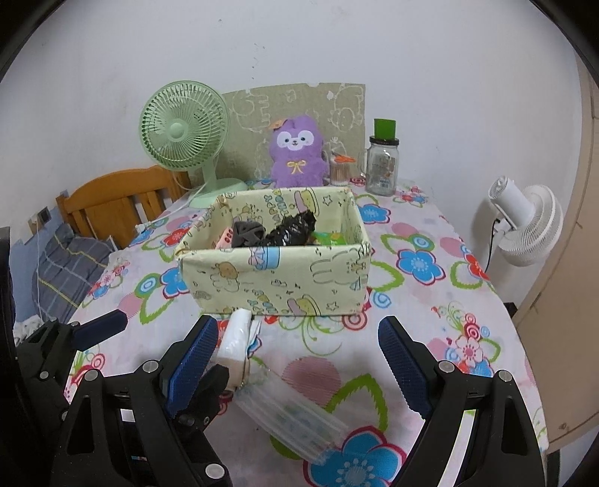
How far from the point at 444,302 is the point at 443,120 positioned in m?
0.56

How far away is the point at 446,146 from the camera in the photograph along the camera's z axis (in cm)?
53.1

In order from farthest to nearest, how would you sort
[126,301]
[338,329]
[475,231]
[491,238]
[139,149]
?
[475,231]
[139,149]
[491,238]
[126,301]
[338,329]

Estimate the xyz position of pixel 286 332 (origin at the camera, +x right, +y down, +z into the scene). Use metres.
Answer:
(-0.012, 0.084, 0.246)

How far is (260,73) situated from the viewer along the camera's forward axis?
47.7 cm

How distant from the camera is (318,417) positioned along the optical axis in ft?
0.55

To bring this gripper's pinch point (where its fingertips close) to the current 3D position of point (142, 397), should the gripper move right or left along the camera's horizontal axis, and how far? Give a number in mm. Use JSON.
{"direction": "left", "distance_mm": 52}

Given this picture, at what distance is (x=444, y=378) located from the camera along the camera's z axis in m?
0.06

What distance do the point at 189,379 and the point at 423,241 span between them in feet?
1.31

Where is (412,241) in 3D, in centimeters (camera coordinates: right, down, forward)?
(19.9, -2.6, 36.5)

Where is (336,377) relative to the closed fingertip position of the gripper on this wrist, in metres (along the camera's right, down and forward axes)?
(0.036, 0.080, 0.070)

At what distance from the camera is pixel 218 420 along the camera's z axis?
0.17m

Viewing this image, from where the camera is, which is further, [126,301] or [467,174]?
[467,174]

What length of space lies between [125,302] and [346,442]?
361mm

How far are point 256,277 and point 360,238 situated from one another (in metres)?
0.11

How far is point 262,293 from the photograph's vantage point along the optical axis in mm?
234

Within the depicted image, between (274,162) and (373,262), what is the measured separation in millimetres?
363

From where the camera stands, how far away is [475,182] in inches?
22.58

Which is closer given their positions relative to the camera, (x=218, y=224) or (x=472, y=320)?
(x=472, y=320)

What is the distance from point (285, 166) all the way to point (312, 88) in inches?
9.69

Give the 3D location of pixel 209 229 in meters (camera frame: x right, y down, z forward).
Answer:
(-0.115, -0.035, 0.284)

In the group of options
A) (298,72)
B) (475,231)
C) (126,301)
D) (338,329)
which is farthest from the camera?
(475,231)

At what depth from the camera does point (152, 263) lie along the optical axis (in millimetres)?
368

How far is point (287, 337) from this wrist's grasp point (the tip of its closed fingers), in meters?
0.12

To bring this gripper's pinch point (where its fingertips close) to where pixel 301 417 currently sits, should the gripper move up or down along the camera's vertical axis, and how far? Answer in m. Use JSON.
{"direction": "down", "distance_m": 0.106}

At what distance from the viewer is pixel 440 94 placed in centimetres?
44.1

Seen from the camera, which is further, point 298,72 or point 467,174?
point 467,174
